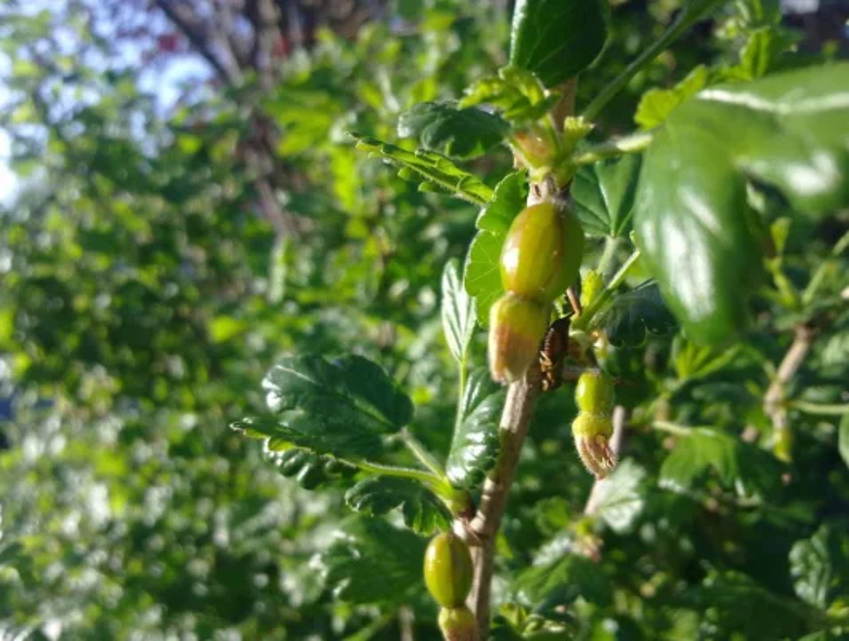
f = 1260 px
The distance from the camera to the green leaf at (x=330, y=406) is 16.5 cm.
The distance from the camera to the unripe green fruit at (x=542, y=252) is 12.3 cm.
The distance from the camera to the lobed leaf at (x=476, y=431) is 14.8 cm.
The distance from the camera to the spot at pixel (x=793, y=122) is 10.5 cm.
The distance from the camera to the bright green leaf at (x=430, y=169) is 14.2 cm.
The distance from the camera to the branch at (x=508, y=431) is 14.6 cm.
